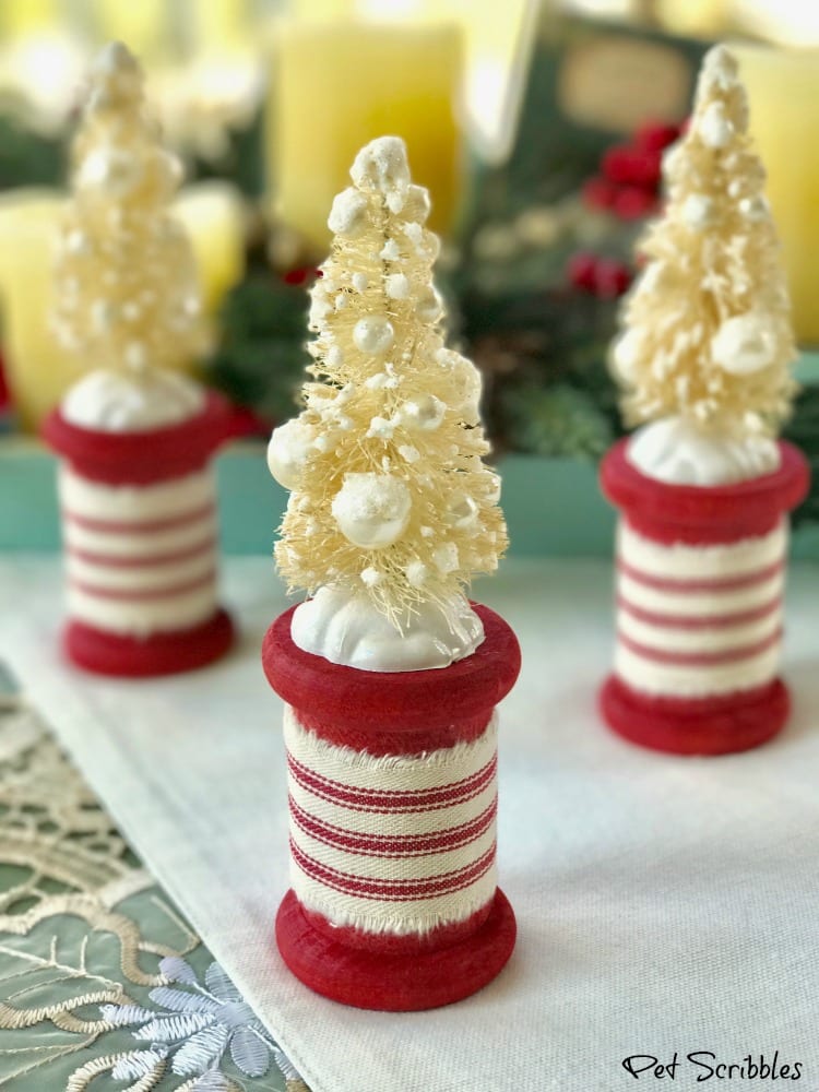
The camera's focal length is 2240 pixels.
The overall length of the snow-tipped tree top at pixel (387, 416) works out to 7.9 centimeters.
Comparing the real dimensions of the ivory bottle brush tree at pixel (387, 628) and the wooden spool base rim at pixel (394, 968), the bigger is the ivory bottle brush tree.
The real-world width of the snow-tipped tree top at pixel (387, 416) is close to 3.3 centimeters.
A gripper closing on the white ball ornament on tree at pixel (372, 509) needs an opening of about 1.3 centimeters.
